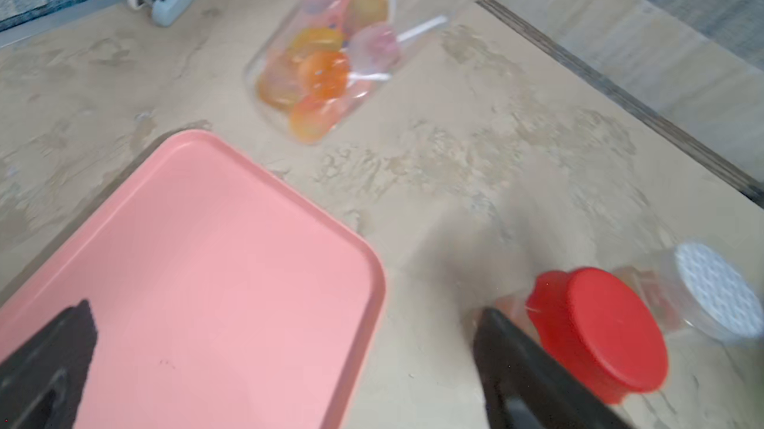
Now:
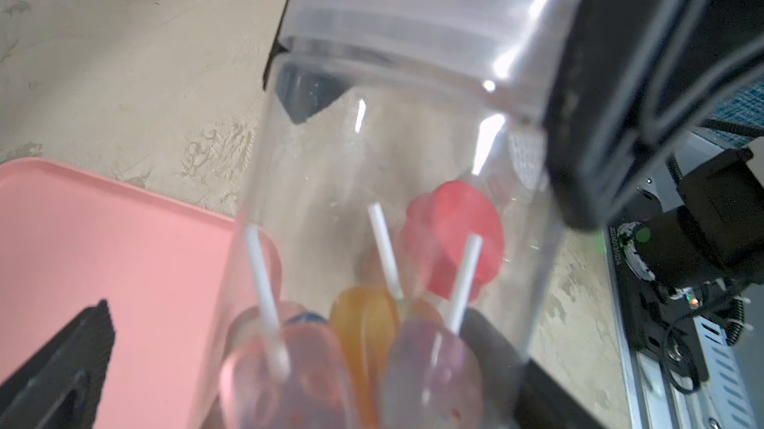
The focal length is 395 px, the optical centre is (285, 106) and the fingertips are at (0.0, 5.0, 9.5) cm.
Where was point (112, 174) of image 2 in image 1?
[260, 162]
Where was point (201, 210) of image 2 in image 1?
[327, 215]
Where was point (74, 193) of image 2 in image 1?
[230, 168]
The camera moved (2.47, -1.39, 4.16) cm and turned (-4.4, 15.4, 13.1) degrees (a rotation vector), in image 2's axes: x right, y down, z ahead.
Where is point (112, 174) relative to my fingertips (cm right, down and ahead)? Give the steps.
Match in image 1: (260, 162)
Lens distortion: small
With the camera's turn undone = (260, 162) rotated by (4.4, -15.4, -13.1) degrees = (161, 150)
Shift in x = 161 - 112 = 49 px
Pixels from centre = 161 - 285 = -124 px
Depth = (focal length * move right - pixels from centre * move ahead) / shift = (395 * 2.47 - (-124) * 4.16) / 49 = (975.65 - (-515.84)) / 49 = 1491.49 / 49 = 30.4 cm
Right of the camera: about -13.2 cm
Down from the camera: about 4.9 cm
From the fingertips = (right, down, depth) - fingertips = (-13.2, 4.9, 30.4) - (0.0, 5.0, 9.5) = (-13.2, -0.1, 20.9) cm
Would the fingertips close on that exact spot? no
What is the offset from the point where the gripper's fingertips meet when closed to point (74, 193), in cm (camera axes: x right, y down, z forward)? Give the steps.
Match in image 1: (230, 168)
Lens distortion: small
With the camera's turn undone = (230, 168) rotated by (4.4, -15.4, -13.1) degrees = (130, 165)
Shift in x = 130 - 74 = 56 px
Pixels from centre = 130 - 285 = -155 px
Depth = (focal length * move right - pixels from centre * move ahead) / shift = (395 * 2.47 - (-155) * 4.16) / 56 = (975.65 - (-644.8)) / 56 = 1620.45 / 56 = 28.9 cm
Right of the camera: about -15.3 cm
Down from the camera: about 6.0 cm
From the fingertips = (right, down, depth) - fingertips = (-15.3, 6.0, 28.9) - (0.0, 5.0, 9.5) = (-15.3, 1.0, 19.4) cm
Would the fingertips close on that exact spot? no
